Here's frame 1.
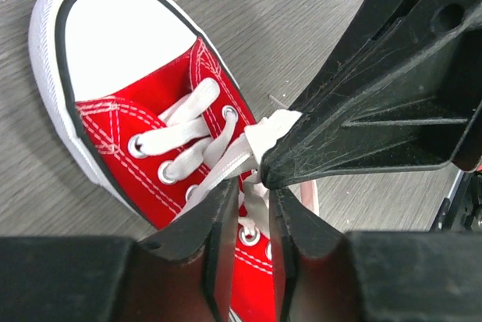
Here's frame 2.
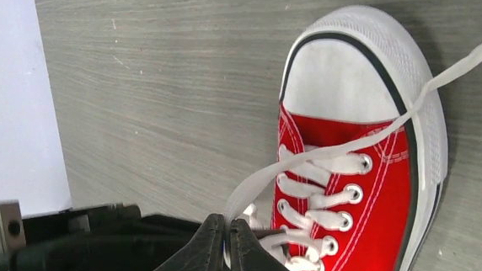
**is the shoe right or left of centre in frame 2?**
Right.

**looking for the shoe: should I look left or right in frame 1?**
Left.

